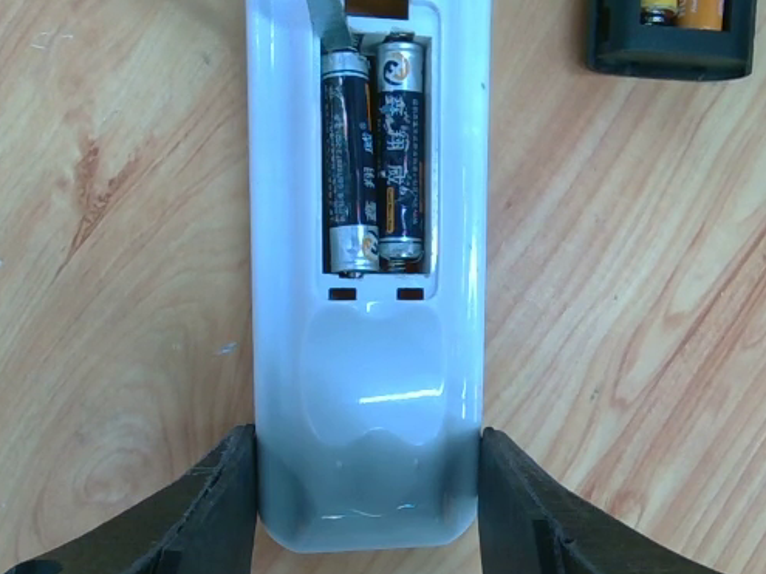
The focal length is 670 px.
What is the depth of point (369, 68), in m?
0.13
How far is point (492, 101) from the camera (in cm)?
15.3
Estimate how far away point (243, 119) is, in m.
0.15
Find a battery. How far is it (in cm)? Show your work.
Location: (403, 96)
Edge pixels: (400, 34), (400, 271)
Apparent size = 271 − 34 = 237 px
Real size ≈ 4.6 cm
Distance from the camera = focal length × real size ÷ apparent size = 670 × 4.6 ÷ 237 = 13.0 cm
